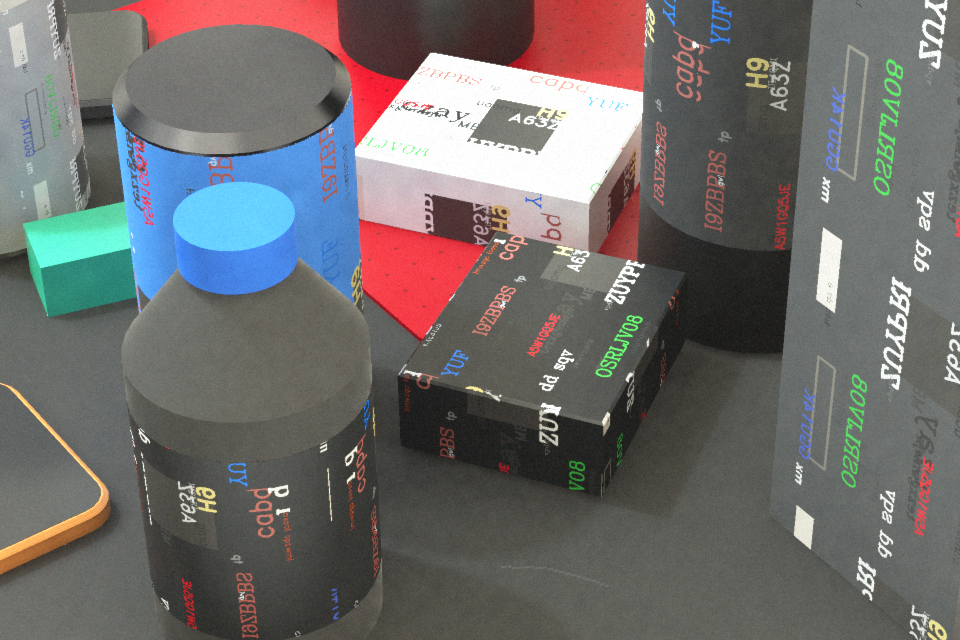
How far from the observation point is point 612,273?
0.71 meters

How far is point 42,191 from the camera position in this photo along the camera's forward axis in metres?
0.76

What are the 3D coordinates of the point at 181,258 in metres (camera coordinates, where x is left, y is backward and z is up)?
(0.073, -0.562, 0.015)

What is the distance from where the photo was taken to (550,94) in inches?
31.47

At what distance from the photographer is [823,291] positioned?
1.983ft

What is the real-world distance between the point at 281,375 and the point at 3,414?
0.16 metres

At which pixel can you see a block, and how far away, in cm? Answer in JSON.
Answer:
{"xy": [81, 259], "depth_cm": 74.0}

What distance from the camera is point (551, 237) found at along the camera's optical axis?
760 mm

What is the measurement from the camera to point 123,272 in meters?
0.75

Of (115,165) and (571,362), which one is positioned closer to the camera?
(571,362)

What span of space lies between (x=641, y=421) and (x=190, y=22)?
0.975 feet

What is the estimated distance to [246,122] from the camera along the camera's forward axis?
2.012ft

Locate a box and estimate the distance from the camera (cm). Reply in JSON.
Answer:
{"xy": [501, 155], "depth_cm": 76.9}

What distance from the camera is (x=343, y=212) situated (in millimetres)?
643

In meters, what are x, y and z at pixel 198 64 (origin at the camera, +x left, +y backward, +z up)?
(0.078, -0.638, 0.071)

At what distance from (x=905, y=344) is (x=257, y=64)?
0.639 feet

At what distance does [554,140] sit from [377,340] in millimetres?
97

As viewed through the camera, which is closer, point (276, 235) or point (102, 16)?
point (276, 235)
